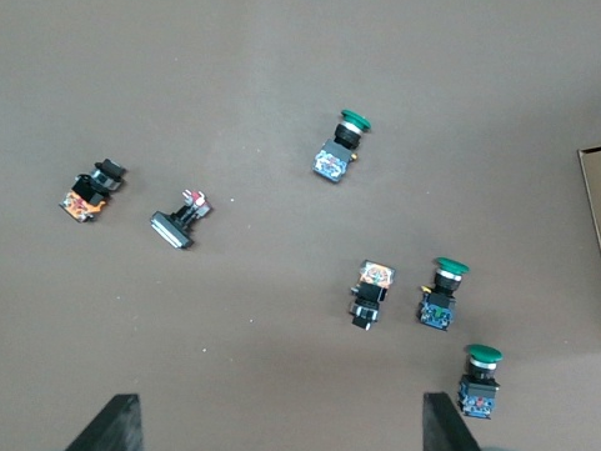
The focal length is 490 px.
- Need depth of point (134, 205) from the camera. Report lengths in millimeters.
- 578 millimeters
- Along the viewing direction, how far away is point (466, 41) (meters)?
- 0.550 meters
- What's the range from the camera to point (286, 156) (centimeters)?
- 56.6 centimeters
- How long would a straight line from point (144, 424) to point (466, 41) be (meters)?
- 0.592 meters
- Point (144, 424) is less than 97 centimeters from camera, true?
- Yep
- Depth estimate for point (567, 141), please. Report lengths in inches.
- 21.5 inches
